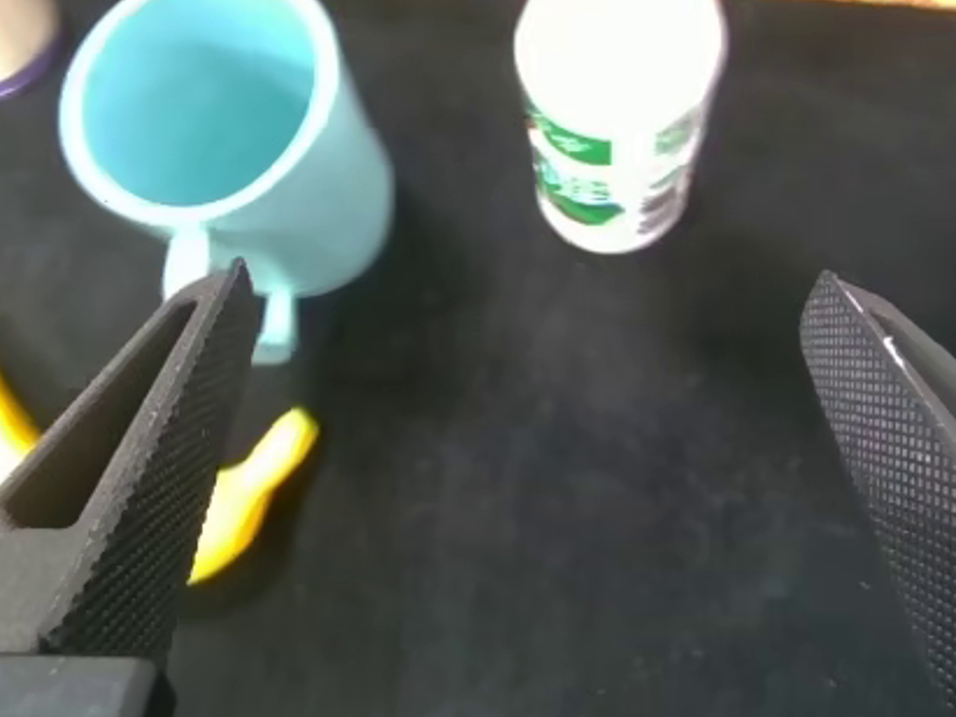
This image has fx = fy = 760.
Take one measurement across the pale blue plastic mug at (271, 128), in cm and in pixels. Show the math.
Real span ~ 6.7 cm
Edge pixels: (143, 225), (346, 72)
Span in the image = sqrt((346 - 143)**2 + (225 - 72)**2) = 254 px
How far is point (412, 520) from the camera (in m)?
0.26
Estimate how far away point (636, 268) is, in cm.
26.7
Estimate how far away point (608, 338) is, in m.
0.26
